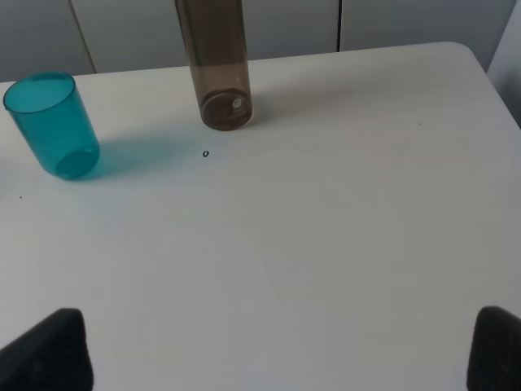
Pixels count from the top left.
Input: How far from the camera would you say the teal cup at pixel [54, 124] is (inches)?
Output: around 15.8 inches
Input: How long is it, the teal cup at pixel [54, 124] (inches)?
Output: around 3.6 inches
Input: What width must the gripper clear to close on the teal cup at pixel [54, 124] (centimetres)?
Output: around 5.3 centimetres
